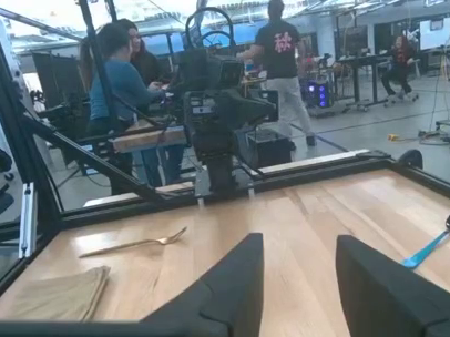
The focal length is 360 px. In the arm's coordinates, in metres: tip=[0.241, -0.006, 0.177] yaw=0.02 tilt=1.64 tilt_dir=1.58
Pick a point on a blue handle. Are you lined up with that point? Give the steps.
Blue handle: at (426, 251)
Spot straight below the gripper: below the picture
Offset right in the picture ≈ 0.182 m
Offset up in the picture ≈ 0.326 m
Picture right, in the arm's axes = (cos(yaw), sin(yaw)) = (cos(0.02), sin(0.02)) = (1.000, 0.020)
Picture up, in the arm's axes = (-sin(yaw), cos(yaw)) = (-0.020, 1.000)
Move = offset right × picture right + offset up × picture up = 0.182 × (1.000, 0.020) + 0.326 × (-0.020, 1.000) = (0.175, 0.330) m
Goal = tip + move = (0.241, -0.006) + (0.175, 0.330) = (0.416, 0.324) m
Length of the move = √(0.175² + 0.330²) = 0.374 m
Lined up (within 0.02 m)? 0.374 ≥ 0.02, so no
